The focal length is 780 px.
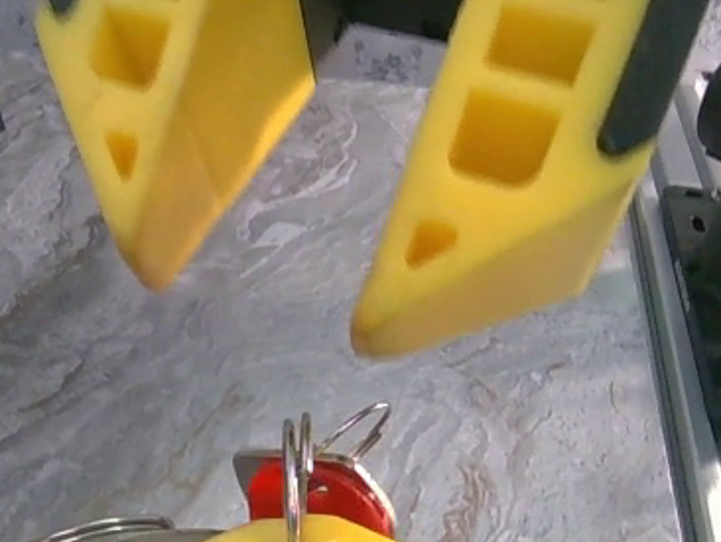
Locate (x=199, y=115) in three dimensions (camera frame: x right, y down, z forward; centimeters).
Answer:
(-2.2, -2.2, 10.6)

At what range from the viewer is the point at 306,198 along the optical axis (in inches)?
19.45

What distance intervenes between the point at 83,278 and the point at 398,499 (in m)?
0.215

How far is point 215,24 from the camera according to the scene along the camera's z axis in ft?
0.338

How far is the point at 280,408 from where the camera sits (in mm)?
351

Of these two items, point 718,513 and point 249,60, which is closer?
point 249,60

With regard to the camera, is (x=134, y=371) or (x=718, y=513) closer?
(x=718, y=513)

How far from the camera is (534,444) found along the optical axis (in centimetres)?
34.4

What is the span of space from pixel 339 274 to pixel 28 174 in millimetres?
232

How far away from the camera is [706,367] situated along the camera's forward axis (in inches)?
15.01

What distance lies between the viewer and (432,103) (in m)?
0.092

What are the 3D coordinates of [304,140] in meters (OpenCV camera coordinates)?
(-0.041, -0.093, 0.555)

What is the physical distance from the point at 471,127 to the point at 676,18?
25 mm

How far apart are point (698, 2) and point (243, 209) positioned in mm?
407

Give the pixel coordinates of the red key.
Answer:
(322, 493)

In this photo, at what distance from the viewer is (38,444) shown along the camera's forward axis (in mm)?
324

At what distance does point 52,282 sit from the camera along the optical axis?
412mm

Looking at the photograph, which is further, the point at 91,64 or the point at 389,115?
the point at 389,115
